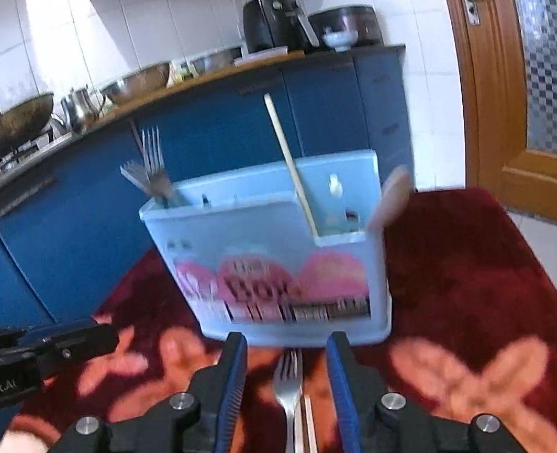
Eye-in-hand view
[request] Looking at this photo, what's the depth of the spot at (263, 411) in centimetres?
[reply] Close to 21.0 centimetres.
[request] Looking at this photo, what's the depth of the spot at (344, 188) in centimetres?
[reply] Close to 25.2 centimetres.
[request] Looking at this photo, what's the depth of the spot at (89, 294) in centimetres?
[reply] Close to 64.2 centimetres.
